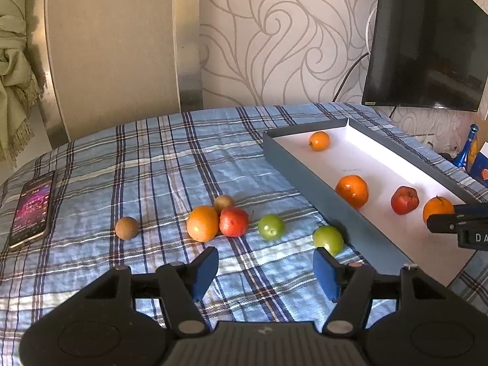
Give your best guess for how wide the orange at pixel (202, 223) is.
roughly 3.1 cm
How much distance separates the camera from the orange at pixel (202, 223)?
roughly 23.2 cm
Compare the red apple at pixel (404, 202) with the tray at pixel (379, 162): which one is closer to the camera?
the red apple
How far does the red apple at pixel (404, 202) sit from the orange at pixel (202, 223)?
roughly 22.0 cm
